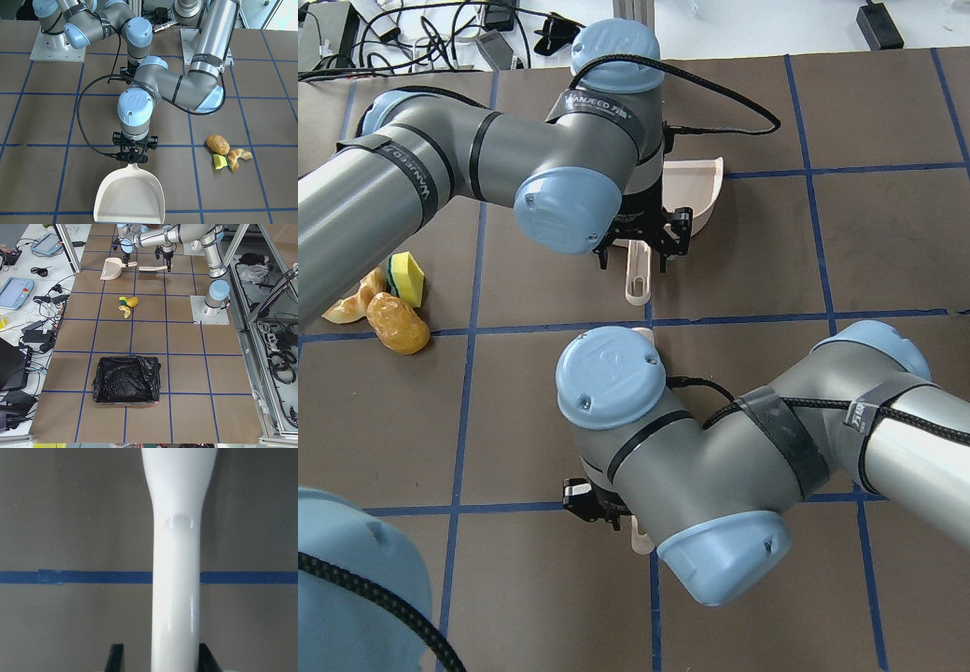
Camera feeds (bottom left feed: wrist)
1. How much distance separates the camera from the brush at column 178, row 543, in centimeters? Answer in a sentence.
The brush at column 178, row 543 sits about 12.2 centimeters away.
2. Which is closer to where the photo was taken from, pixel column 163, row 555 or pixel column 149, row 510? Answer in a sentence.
The nearer one is pixel column 163, row 555.
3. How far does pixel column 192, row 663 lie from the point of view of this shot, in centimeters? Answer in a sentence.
It's about 12.8 centimeters away.
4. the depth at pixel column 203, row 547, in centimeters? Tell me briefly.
Looks like 19.1 centimeters.
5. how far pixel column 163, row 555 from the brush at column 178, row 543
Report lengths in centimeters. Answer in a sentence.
It comes to 1.0 centimeters.
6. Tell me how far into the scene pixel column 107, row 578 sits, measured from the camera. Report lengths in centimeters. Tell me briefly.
19.5 centimeters, roughly.
